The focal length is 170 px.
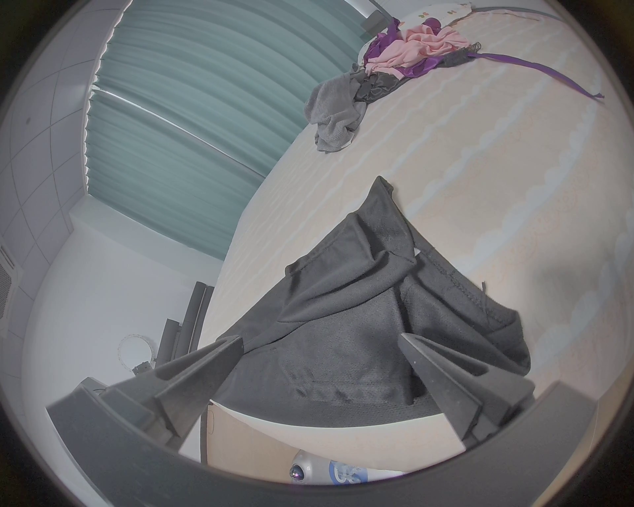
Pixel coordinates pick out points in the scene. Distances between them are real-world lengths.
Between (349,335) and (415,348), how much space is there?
0.236 ft

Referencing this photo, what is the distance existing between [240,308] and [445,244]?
1.516 ft

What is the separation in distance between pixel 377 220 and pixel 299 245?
0.163 meters

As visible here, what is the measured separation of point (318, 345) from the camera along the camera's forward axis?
153 millimetres

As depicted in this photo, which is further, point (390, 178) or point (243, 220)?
point (243, 220)

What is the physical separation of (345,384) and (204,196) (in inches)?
86.24

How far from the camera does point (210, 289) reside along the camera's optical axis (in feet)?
7.285

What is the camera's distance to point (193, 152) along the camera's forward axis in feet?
4.286

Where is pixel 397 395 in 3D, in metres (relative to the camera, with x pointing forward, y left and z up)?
(0.083, -0.051, -0.090)

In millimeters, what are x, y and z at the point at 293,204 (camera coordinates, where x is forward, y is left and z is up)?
(423, 58, 126)

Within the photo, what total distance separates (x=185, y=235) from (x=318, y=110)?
2592 mm

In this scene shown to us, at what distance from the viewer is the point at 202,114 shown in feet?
3.484

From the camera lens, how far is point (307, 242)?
0.281 metres

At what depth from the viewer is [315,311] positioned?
0.567 ft

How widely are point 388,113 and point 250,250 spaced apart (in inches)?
21.93

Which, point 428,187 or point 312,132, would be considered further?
point 312,132

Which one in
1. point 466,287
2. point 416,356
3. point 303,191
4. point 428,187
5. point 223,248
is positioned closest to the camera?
point 416,356

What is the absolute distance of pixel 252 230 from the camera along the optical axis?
0.688 m

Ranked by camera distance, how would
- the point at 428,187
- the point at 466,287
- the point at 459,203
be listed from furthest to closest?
the point at 428,187
the point at 459,203
the point at 466,287

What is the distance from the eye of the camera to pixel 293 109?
117.3 centimetres

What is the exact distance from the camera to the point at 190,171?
1.448 meters

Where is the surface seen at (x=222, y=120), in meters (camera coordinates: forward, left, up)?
(1.149, 0.829, 1.172)

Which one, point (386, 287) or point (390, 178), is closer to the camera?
point (386, 287)
